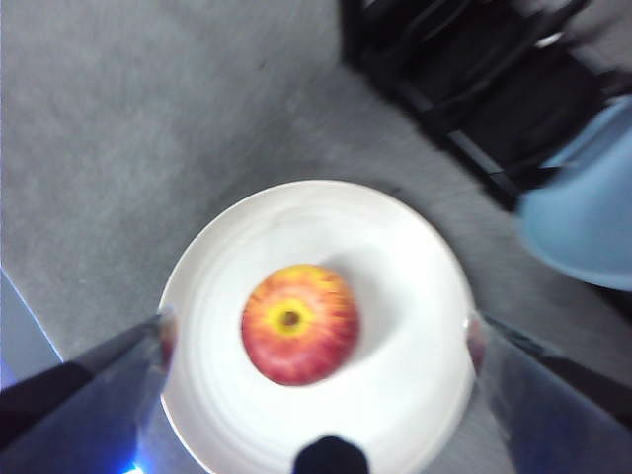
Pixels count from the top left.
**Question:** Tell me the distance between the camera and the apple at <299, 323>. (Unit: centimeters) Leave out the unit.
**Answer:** 24

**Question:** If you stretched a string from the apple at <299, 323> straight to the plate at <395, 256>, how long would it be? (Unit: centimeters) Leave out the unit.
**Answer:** 9

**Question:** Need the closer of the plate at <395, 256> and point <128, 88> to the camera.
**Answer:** plate at <395, 256>

